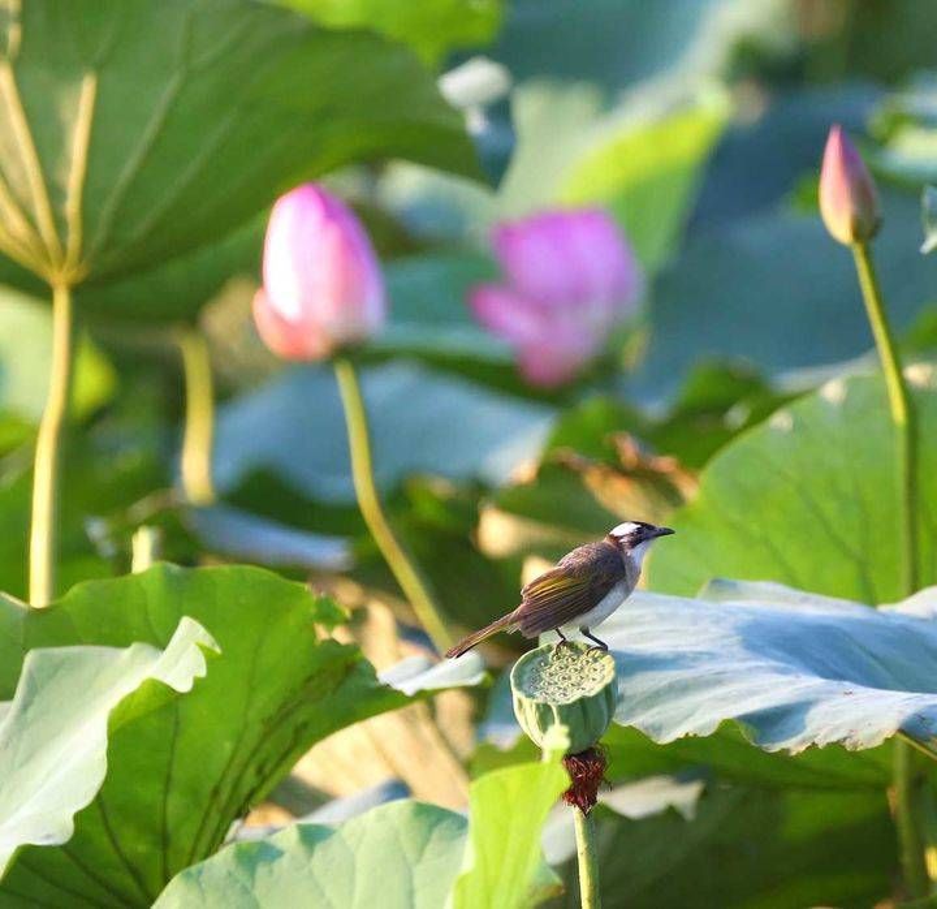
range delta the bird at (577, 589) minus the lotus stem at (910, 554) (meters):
-0.41
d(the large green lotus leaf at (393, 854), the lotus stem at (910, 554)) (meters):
0.67
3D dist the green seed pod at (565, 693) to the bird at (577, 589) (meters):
0.24
